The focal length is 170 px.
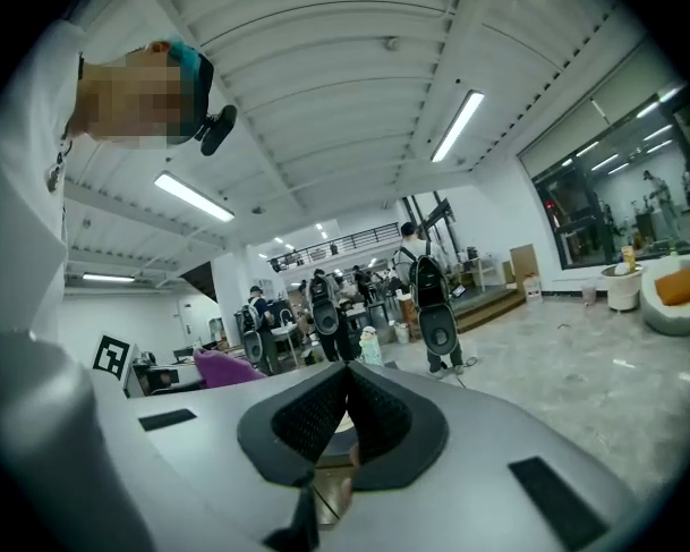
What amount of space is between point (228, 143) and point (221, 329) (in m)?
4.295

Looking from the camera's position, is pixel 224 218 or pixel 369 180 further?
pixel 369 180

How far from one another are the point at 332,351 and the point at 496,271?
3782mm

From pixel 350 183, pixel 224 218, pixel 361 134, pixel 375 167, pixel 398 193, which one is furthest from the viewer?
pixel 398 193

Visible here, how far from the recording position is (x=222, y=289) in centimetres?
326.1

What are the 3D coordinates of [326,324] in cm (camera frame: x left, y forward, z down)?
(23.7, 217.4, 63.4)

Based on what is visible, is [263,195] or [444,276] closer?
[444,276]

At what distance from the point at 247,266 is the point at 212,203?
5.653 feet

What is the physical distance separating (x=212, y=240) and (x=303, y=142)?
254.0cm

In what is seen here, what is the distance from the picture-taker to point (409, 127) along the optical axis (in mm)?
1706

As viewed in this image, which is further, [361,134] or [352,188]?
[352,188]

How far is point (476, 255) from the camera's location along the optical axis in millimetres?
3174

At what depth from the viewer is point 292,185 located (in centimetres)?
231.3

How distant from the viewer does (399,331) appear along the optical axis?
2744 mm

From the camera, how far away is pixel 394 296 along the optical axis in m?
3.324

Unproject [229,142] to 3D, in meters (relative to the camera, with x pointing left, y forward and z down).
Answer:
(1.166, 1.286, -1.352)

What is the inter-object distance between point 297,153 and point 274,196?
0.758 m

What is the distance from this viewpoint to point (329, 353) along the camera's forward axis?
7.481 feet

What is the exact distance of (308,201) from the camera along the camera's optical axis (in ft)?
9.635

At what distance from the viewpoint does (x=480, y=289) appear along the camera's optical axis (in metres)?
3.210

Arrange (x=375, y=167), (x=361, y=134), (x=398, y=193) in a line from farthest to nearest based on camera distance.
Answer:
1. (x=398, y=193)
2. (x=375, y=167)
3. (x=361, y=134)

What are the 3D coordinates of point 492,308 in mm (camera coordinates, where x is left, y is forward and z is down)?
(-2546, 2389, 559)

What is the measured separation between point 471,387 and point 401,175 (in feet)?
10.535
